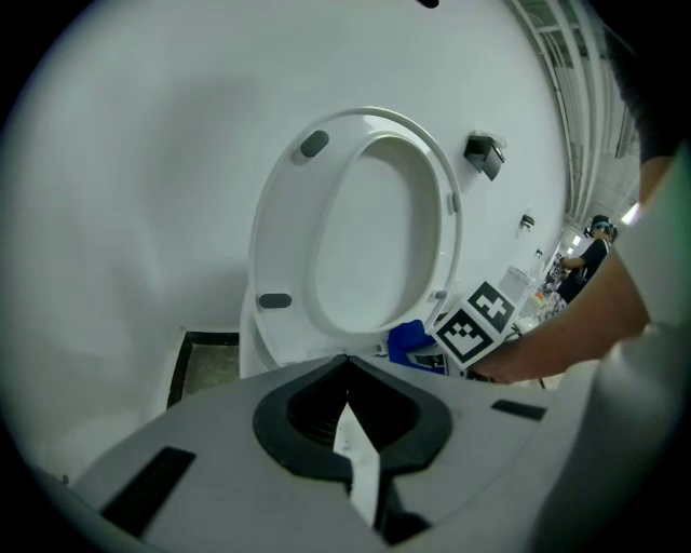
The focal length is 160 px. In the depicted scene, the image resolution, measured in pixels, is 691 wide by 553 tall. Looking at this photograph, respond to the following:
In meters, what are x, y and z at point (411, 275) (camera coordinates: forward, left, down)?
(0.305, -0.131, -0.001)

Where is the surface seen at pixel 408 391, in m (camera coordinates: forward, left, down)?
(0.063, -0.029, 0.053)

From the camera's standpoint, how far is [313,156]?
15.5cm

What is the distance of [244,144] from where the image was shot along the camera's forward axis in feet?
0.980

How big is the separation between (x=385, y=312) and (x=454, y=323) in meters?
0.145

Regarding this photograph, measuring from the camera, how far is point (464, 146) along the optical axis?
46.6 centimetres

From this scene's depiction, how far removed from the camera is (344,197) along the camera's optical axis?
0.658 ft

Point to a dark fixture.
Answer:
(485,156)

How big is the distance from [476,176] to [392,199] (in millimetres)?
715

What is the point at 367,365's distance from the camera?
9.4 centimetres

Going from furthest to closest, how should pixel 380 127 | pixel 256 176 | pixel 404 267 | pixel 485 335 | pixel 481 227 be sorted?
1. pixel 481 227
2. pixel 256 176
3. pixel 404 267
4. pixel 380 127
5. pixel 485 335

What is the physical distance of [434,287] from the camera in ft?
1.077

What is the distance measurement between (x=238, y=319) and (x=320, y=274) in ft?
1.724

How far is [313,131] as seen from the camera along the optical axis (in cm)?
14.2

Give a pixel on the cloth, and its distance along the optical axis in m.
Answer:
(406,339), 0.280 m

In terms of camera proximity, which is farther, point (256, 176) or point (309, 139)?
point (256, 176)

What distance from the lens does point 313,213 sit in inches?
7.03

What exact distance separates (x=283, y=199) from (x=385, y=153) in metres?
0.158

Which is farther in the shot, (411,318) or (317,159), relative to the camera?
(411,318)
